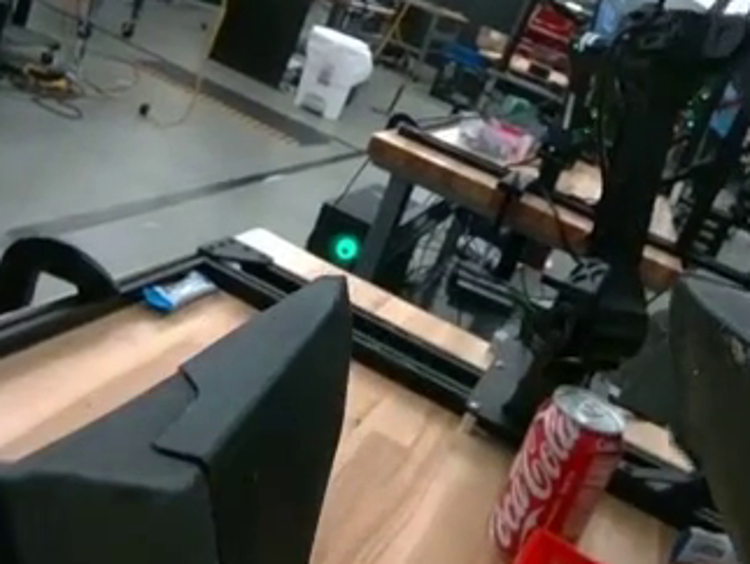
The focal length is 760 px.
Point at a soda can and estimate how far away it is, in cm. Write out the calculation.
Position in the image: (571, 448)
Edge pixels: (515, 459), (598, 501)
Size in pixels = √((598 - 515)² + (501 - 459)²) = 93 px
Real size ≈ 6.3 cm
Depth = focal length × real size / size in pixels = 760 × 6.3 / 93 = 51.5 cm
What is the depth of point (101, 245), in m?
2.63
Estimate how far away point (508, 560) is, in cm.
53.5
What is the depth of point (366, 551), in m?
0.50
